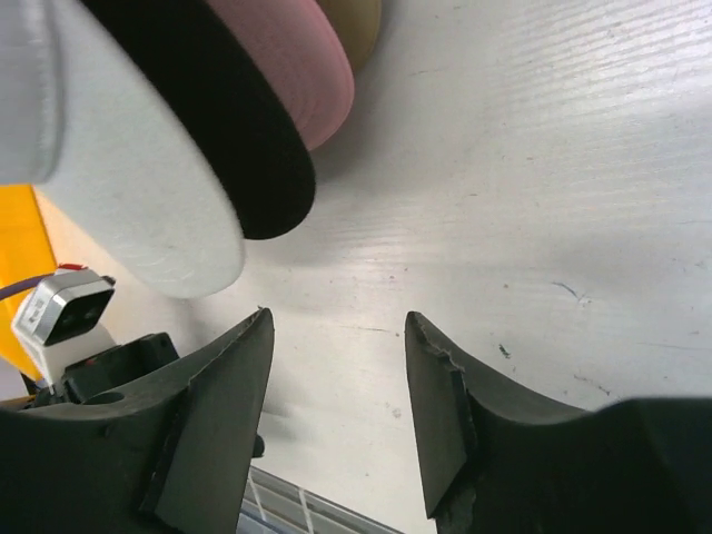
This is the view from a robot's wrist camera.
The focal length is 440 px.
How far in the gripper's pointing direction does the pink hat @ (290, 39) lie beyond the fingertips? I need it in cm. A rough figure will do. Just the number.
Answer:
6
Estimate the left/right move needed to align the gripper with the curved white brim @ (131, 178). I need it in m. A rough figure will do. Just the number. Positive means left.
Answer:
0.06
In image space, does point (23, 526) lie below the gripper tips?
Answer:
yes
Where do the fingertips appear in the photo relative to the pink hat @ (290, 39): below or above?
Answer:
below
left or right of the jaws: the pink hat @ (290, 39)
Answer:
left
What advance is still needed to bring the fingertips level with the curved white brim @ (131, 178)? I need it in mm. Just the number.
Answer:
26
